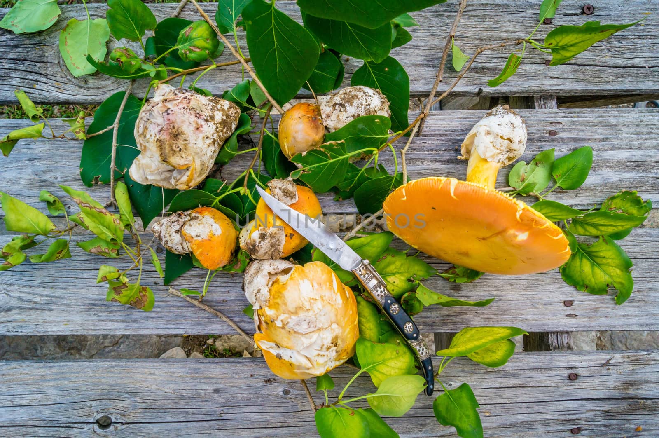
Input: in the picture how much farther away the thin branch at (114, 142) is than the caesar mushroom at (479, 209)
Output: 0.102 metres
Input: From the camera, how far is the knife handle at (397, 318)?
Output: 0.397 metres
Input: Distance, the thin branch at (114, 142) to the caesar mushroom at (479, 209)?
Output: 0.328 metres
